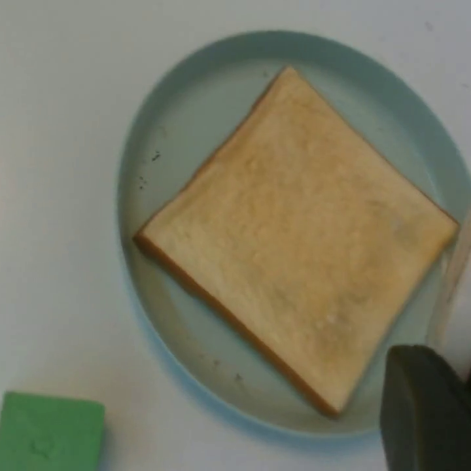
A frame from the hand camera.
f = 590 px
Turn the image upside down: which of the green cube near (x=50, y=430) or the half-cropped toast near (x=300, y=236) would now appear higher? the green cube
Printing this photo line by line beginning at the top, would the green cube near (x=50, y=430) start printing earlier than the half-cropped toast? no
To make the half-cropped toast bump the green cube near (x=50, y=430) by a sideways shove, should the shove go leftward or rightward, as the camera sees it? leftward
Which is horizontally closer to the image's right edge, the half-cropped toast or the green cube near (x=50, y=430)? the half-cropped toast
